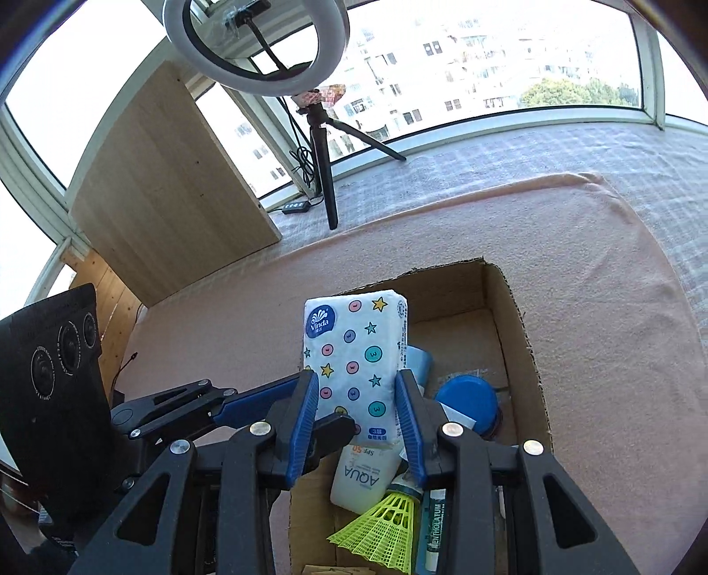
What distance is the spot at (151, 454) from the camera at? 9.5 cm
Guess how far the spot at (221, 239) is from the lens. 47.2 cm
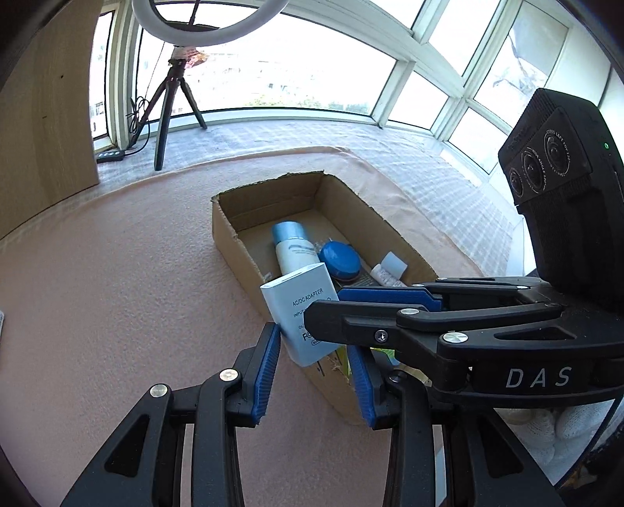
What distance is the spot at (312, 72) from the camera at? 53.7 cm
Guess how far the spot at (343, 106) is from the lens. 71.6 cm
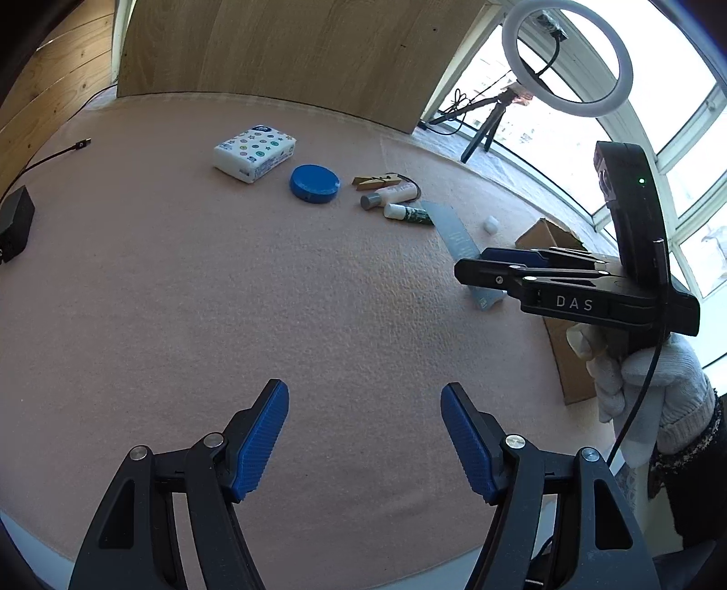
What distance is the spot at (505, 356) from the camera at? 26.1 cm
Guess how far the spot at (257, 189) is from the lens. 23.3 cm
